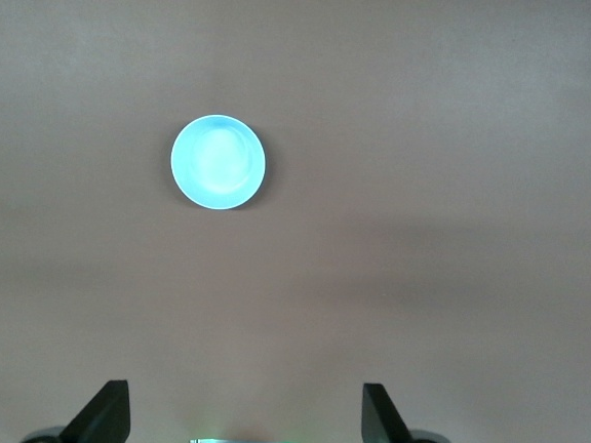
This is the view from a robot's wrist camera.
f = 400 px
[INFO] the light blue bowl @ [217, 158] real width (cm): 12
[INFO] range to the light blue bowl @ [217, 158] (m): 0.55
